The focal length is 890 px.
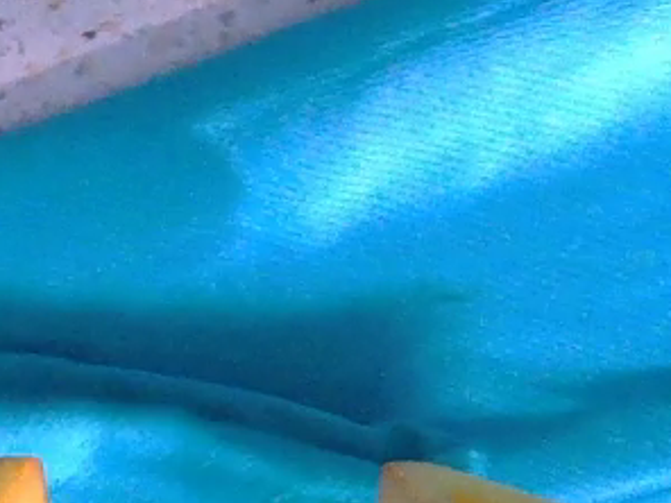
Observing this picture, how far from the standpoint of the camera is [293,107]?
0.140m

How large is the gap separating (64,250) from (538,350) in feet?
0.265

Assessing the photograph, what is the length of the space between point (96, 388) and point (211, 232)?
0.036m

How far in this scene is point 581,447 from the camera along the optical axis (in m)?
0.157

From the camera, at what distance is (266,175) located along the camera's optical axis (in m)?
0.143

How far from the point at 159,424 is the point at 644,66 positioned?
3.83 inches

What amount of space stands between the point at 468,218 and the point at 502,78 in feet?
0.075

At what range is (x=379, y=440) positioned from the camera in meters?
0.156

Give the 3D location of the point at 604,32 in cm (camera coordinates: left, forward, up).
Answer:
(-4.0, 13.7, 3.3)

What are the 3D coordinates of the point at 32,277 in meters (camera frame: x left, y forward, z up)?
(0.053, 0.149, -0.005)

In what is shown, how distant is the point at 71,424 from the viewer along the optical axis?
6.05 inches

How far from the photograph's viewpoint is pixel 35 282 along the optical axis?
5.87 inches

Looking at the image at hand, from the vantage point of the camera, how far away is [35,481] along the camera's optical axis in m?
0.085

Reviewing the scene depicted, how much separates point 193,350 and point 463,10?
0.072 metres

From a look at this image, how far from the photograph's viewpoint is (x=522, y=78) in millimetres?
140

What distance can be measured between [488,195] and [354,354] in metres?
0.035

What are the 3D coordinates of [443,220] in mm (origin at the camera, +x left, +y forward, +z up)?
(-17, 147, 5)

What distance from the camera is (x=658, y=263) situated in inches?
5.86
